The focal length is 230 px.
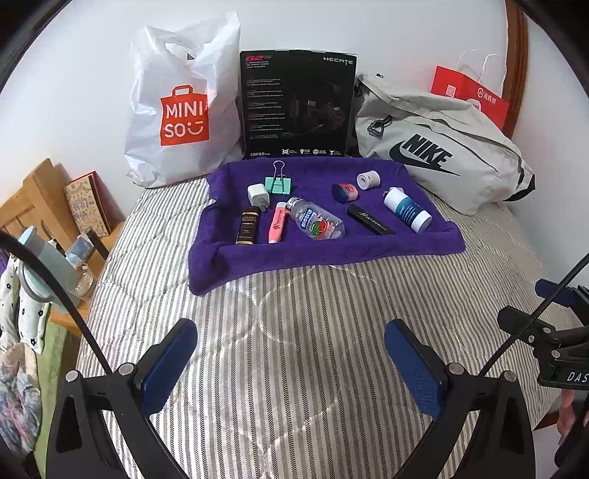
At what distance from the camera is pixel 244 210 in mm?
316

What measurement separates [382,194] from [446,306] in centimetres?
22.2

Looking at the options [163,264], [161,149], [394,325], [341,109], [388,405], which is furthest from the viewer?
[341,109]

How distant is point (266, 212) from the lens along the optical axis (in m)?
0.326

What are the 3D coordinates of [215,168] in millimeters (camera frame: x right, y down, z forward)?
(-145, -167, 394)

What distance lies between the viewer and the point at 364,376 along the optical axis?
0.612ft

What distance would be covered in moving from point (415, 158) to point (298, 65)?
0.276m

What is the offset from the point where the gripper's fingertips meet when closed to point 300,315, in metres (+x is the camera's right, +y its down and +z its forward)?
(0.010, 0.028, 0.101)

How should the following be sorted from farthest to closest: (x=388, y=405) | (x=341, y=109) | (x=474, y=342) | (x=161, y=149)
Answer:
(x=341, y=109) > (x=161, y=149) > (x=474, y=342) > (x=388, y=405)

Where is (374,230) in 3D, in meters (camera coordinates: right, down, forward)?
(0.116, -0.034, 0.300)

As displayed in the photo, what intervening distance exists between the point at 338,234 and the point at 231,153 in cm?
28.3

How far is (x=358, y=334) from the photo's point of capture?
0.710 ft

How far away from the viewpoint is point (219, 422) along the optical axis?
157 mm

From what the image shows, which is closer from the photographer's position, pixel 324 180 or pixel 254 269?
pixel 254 269

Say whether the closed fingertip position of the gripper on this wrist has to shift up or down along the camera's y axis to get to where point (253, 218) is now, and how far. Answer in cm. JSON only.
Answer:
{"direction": "up", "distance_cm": 8.6}

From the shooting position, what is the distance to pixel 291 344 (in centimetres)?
21.1

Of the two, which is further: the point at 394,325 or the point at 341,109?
the point at 341,109

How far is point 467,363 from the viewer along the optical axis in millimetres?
179

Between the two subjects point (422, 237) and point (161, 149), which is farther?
point (161, 149)

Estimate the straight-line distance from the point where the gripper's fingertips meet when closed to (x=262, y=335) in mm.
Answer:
102

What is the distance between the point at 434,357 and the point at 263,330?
176 mm

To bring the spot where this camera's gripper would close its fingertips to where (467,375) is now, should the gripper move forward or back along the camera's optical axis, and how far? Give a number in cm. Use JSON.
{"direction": "back", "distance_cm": 7.4}

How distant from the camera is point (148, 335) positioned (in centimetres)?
20.7

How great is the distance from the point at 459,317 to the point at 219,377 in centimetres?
28.6

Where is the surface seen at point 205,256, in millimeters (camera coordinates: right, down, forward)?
(-90, 1, 226)

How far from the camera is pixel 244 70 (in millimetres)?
292

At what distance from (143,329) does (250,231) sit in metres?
0.184
